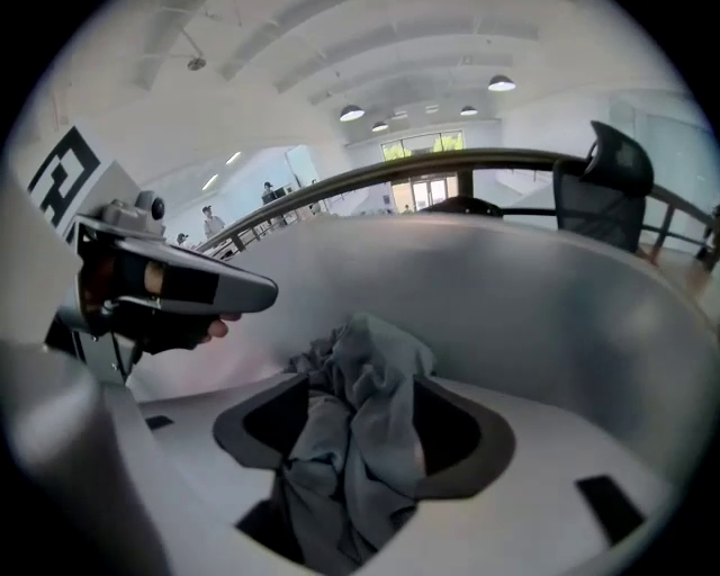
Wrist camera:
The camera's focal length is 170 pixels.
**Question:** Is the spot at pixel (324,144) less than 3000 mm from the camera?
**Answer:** No

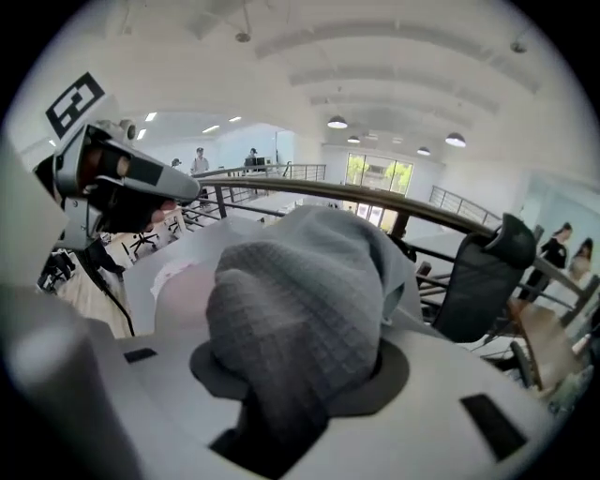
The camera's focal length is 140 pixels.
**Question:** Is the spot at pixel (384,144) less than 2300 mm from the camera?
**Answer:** No

